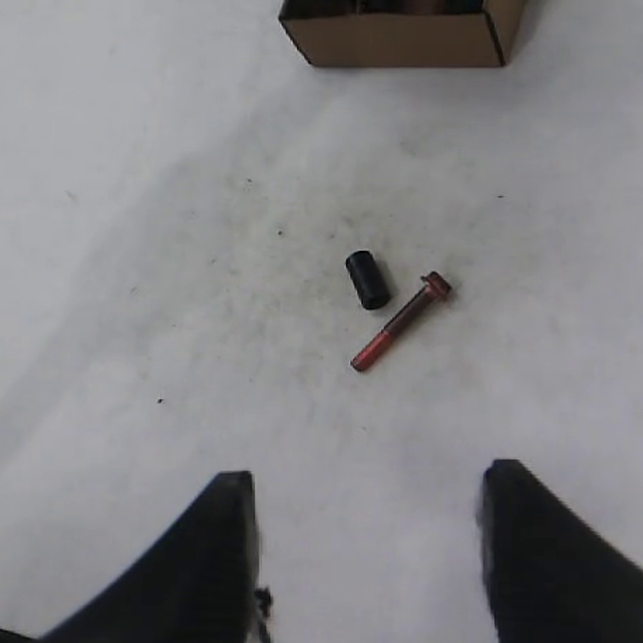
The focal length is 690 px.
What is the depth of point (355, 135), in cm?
47.3
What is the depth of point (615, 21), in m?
0.425
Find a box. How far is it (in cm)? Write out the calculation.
Position in the image: (397, 39)
Endpoints: (286, 34), (517, 34)
Apparent size = 517 - 286 = 231 px
Actual size ≈ 15.7 cm
Distance from the camera = focal length * actual size / apparent size = 690 * 15.7 / 231 = 46.9 cm
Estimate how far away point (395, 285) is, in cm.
42.1
